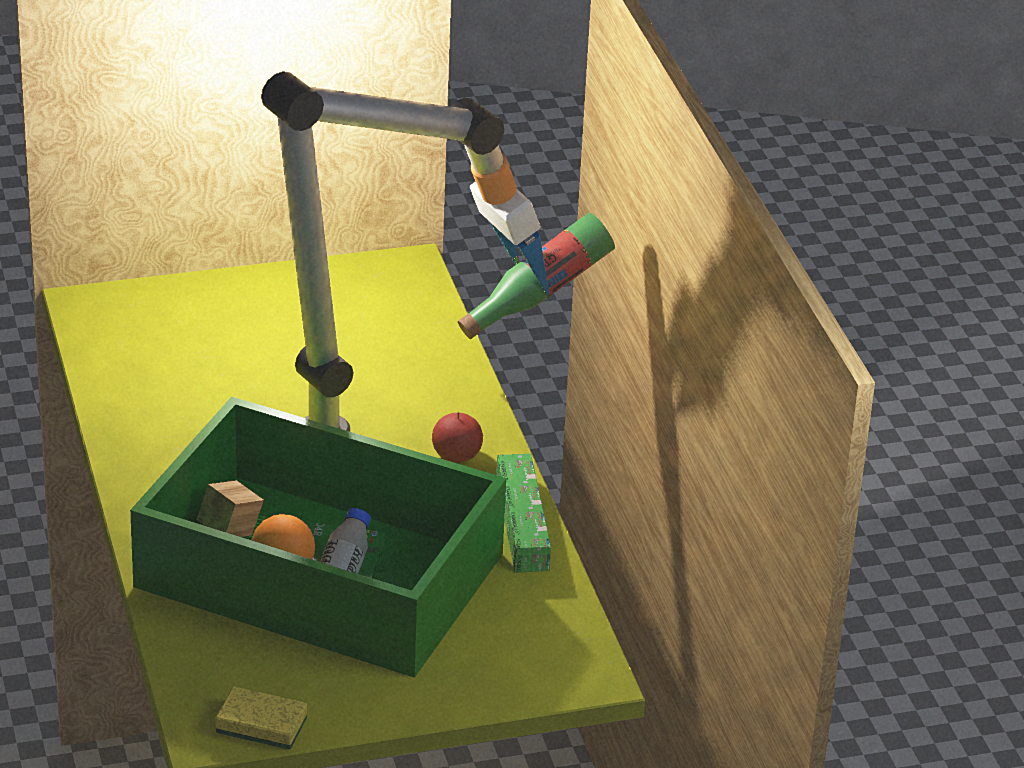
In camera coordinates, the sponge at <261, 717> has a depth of 3.62 m.
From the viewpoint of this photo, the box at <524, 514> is 3.92 m away.
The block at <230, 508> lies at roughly 3.85 m from the camera.
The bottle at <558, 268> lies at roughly 4.15 m from the camera.
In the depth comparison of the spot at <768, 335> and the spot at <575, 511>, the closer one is the spot at <768, 335>.
